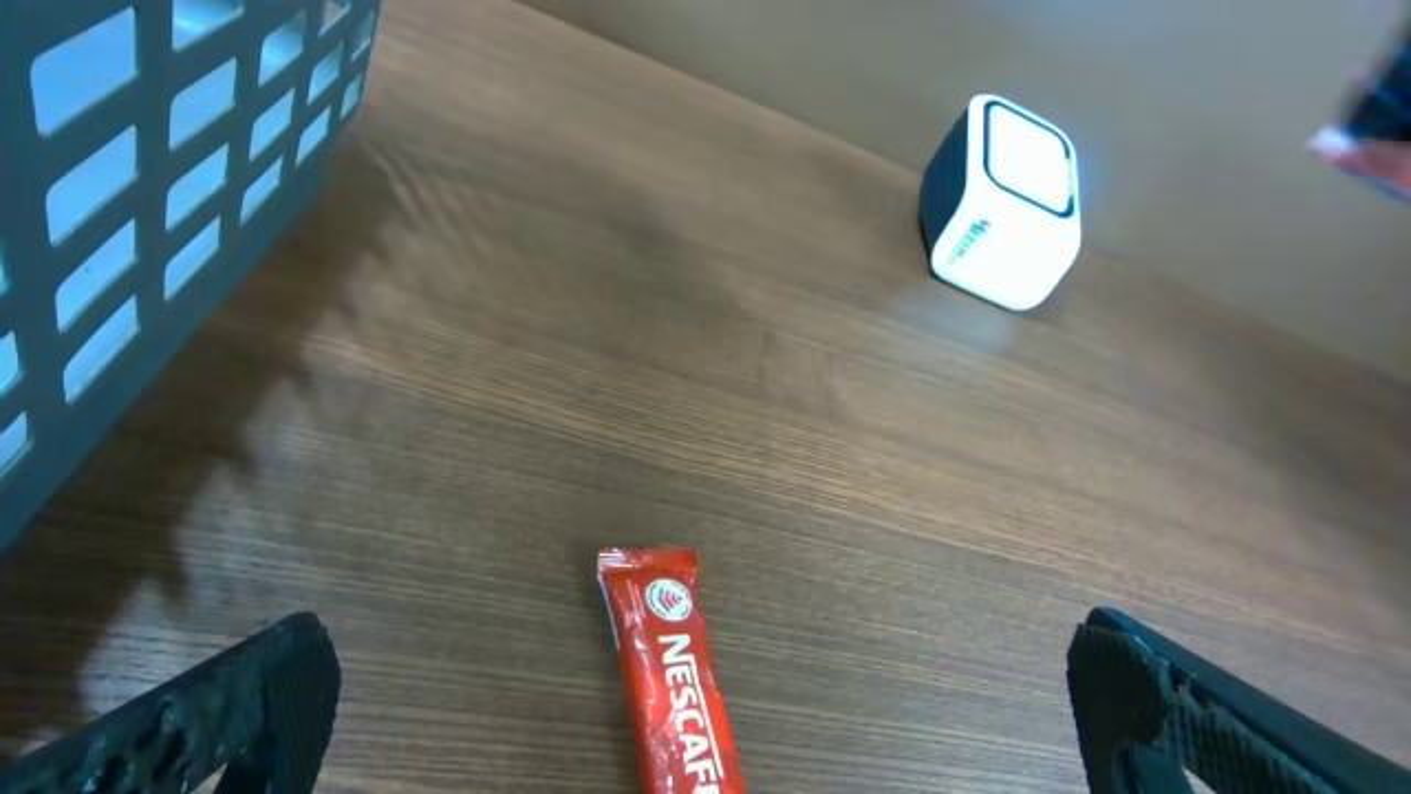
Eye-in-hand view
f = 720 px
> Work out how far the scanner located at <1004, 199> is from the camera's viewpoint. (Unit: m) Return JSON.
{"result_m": 0.44}
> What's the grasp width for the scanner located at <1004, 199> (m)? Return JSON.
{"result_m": 0.12}
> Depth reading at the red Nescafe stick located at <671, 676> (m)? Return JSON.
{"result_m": 0.20}
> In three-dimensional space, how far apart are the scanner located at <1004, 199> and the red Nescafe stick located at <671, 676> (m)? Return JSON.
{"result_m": 0.37}
